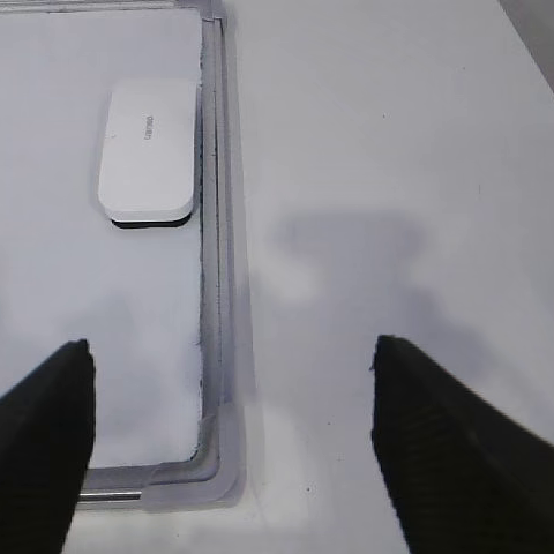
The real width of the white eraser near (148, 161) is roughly 6 centimetres.
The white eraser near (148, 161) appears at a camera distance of 38 centimetres.
